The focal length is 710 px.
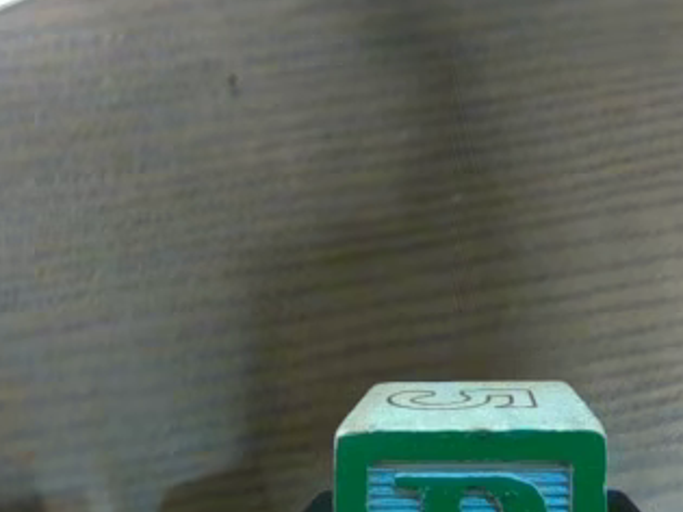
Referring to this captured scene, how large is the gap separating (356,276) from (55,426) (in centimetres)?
6.6

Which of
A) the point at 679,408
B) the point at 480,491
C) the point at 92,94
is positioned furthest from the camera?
the point at 92,94

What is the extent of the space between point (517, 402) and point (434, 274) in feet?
0.19

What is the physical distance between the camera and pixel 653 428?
13.8 centimetres

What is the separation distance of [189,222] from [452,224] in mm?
54

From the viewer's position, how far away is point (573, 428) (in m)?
0.07

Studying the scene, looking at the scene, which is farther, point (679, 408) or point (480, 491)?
point (679, 408)

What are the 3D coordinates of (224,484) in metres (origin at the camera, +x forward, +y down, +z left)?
(0.143, 0.045, 0.023)

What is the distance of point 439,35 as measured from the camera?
0.510ft

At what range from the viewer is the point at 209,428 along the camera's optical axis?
145 millimetres

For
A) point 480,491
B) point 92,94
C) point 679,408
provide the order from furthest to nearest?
1. point 92,94
2. point 679,408
3. point 480,491

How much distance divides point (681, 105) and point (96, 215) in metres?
0.13

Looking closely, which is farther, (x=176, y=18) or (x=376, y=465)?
(x=176, y=18)

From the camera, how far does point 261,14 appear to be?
15.9cm

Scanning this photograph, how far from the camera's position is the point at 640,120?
0.489ft

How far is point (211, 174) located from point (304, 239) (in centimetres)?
2.4

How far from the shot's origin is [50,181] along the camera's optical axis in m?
0.16

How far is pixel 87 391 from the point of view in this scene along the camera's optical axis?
148 mm

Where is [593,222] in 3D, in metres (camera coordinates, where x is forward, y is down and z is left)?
(0.146, -0.007, -0.054)

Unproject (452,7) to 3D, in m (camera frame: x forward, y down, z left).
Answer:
(0.156, -0.055, -0.025)

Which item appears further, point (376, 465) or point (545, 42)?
point (545, 42)

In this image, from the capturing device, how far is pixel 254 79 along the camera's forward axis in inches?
6.17

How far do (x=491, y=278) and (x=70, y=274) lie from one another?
3.37 inches
